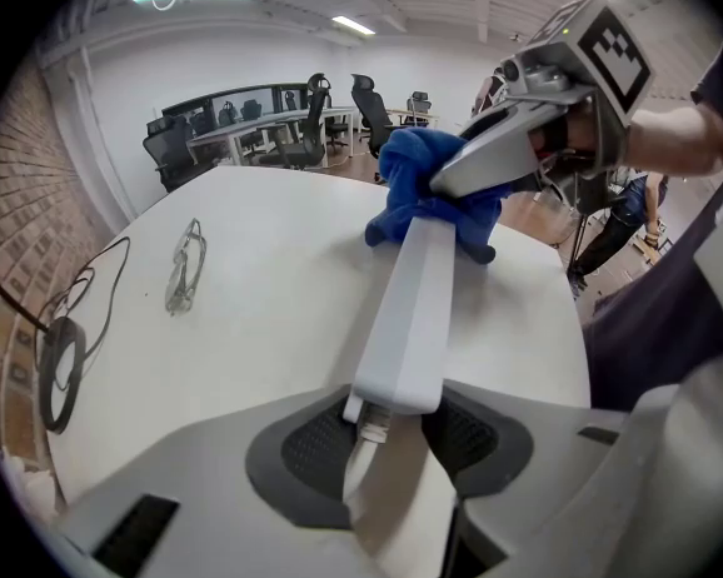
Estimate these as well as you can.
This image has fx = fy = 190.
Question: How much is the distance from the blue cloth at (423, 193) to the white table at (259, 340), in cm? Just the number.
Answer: 16.1

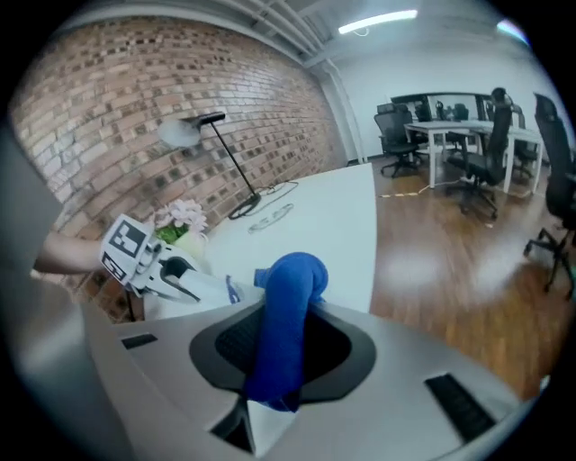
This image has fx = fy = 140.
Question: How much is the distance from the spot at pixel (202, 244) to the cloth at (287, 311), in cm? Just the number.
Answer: 45.3

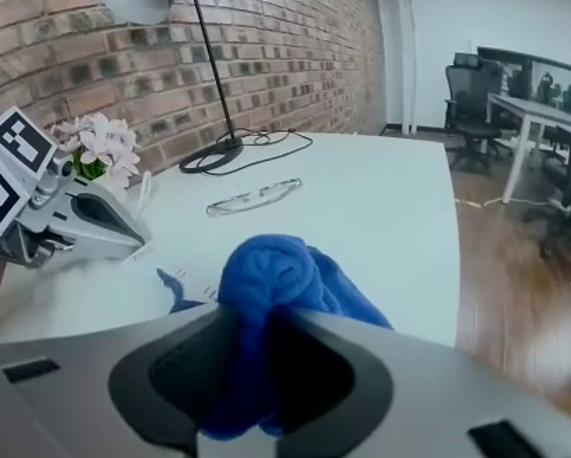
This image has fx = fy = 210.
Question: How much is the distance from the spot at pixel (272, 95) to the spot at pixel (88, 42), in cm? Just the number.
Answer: 67.2

